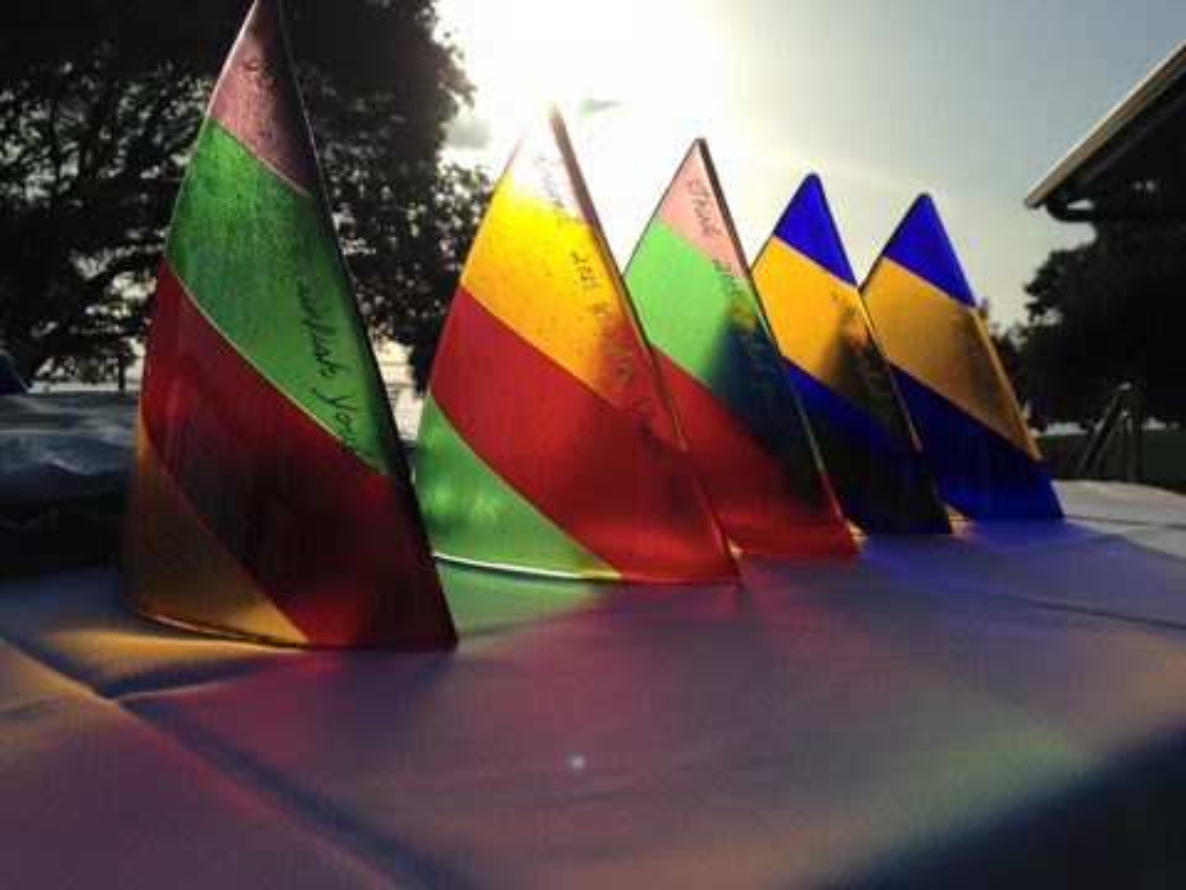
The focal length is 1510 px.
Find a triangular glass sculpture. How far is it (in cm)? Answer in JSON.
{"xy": [554, 401], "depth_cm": 67.2}
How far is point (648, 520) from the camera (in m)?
0.66
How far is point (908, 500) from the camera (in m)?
0.81
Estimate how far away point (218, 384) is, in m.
0.57
